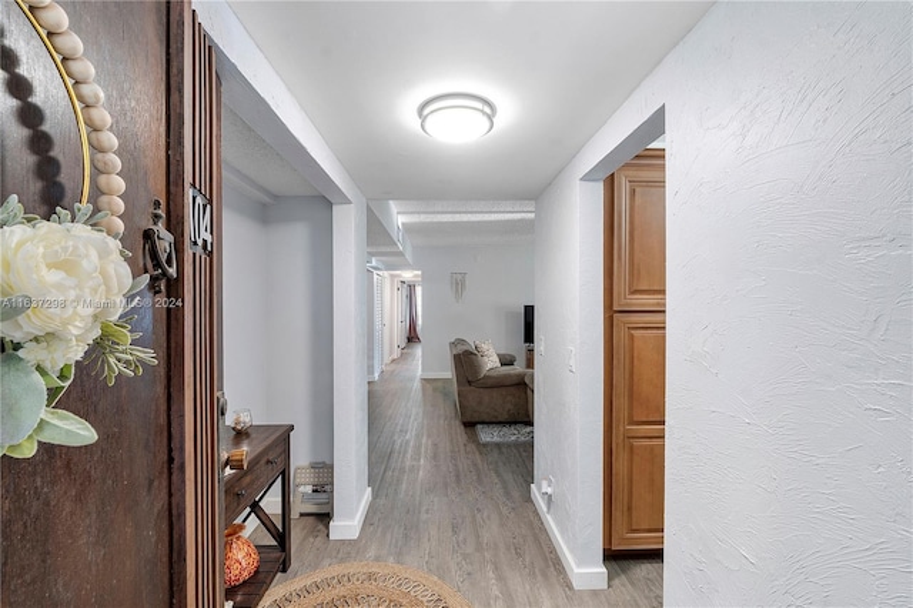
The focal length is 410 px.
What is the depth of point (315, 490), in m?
2.969
